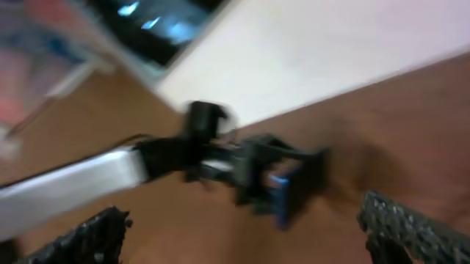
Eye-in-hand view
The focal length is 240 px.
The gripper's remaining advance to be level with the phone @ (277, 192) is 14 cm.
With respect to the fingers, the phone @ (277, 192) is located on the right.
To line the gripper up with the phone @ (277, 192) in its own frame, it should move 5 cm to the right and 10 cm down.
